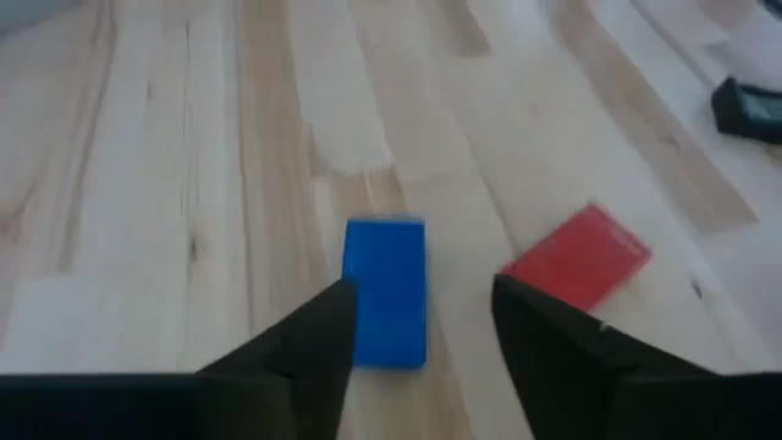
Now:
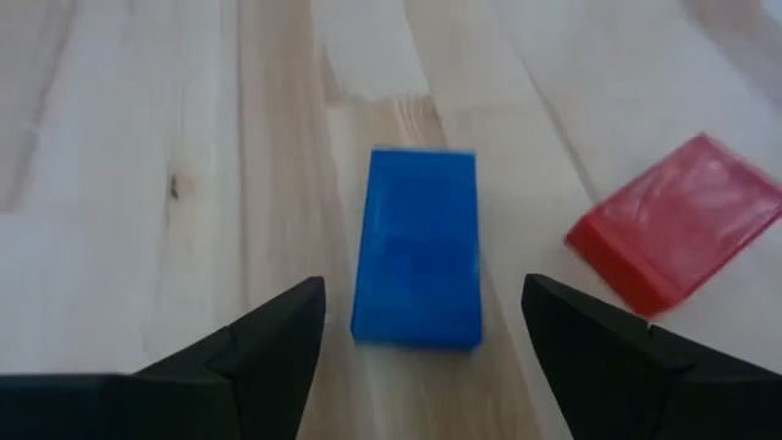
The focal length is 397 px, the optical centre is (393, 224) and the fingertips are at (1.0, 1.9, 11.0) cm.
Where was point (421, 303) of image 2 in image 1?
[384, 335]
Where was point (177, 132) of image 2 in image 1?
[193, 204]
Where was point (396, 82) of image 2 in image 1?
[367, 158]
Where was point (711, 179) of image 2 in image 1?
[598, 237]
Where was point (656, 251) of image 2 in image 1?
[555, 293]
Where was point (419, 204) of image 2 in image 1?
[383, 260]
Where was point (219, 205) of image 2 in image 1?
[229, 264]
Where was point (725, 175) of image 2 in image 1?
[607, 234]
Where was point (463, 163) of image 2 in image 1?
[415, 230]
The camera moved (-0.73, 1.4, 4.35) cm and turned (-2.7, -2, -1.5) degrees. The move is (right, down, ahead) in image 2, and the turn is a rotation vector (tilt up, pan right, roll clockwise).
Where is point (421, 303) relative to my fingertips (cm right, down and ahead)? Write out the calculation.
Match in image 1: (384, 335)
Lens distortion: small
Without the rotation = (384, 335) rotated by (2.7, 2, 1.5) degrees = (395, 315)
Shift in x = 395 - 421 = -26 px
Pixels from centre = 395 - 393 = 2 px
Depth = (focal length · move right - pixels from centre · move ahead) / shift = (397 · (-0.73) - 2 · 4.35) / (-26) = (-289.81 - 8.7) / (-26) = -298.51 / (-26) = 11.5 cm
Right of the camera = (x - centre x) · depth / focal length = (421 - 393) · 11.5 / 397 = 0.8 cm
Down from the camera = (y - centre y) · depth / focal length = (303 - 224) · 11.5 / 397 = 2.3 cm
Offset = (right, down, depth) - fingertips = (0.8, 2.3, 11.5) - (1.0, 1.9, 11.0) = (-0.2, 0.4, 0.5) cm
Would the fingertips close on that exact spot? yes
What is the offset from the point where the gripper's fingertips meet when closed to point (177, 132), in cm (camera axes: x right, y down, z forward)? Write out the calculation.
Match in image 1: (193, 204)
Lens distortion: small
Without the rotation = (193, 204) rotated by (2.7, 2, 1.5) degrees = (210, 181)
Shift in y = 181 - 132 = 49 px
Pixels from centre = 181 - 224 = -43 px
Depth = (focal length · move down - pixels from centre · move ahead) / shift = (397 · 1.4 - (-43) · 4.35) / 49 = (555.8 - (-187.05)) / 49 = 742.85 / 49 = 15.2 cm
Right of the camera = (x - centre x) · depth / focal length = (177 - 393) · 15.2 / 397 = -8.3 cm
Down from the camera = (y - centre y) · depth / focal length = (132 - 224) · 15.2 / 397 = -3.5 cm
Offset = (right, down, depth) - fingertips = (-8.3, -3.5, 15.2) - (1.0, 1.9, 11.0) = (-9.3, -5.4, 4.2) cm
Would the fingertips close on that exact spot? no
